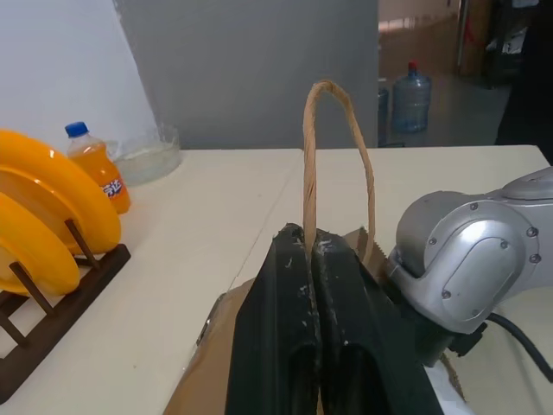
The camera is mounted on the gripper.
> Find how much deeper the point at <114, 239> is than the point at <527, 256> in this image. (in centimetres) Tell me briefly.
Roughly 23.1 cm.
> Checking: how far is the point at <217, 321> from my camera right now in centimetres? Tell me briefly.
33.0 cm.
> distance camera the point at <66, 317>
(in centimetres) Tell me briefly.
Close to 35.8 cm.
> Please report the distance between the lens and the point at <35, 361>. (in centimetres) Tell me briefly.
Depth: 32.9 cm.
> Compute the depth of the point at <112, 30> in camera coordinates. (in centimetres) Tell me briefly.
Estimated at 66.6 cm.
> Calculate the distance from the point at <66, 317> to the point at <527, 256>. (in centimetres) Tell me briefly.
Looks like 40.8 cm.
